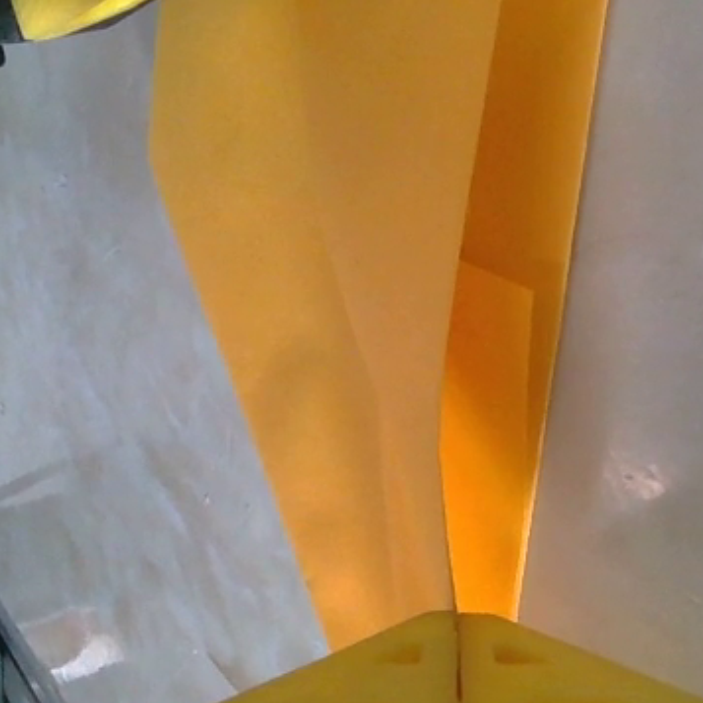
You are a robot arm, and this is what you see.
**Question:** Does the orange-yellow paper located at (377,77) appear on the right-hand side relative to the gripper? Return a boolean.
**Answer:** False

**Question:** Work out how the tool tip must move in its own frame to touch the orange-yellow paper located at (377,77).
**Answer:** 0.011 m left / 0.062 m up / 0.043 m forward

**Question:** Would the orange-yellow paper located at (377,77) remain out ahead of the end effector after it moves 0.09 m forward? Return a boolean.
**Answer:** False

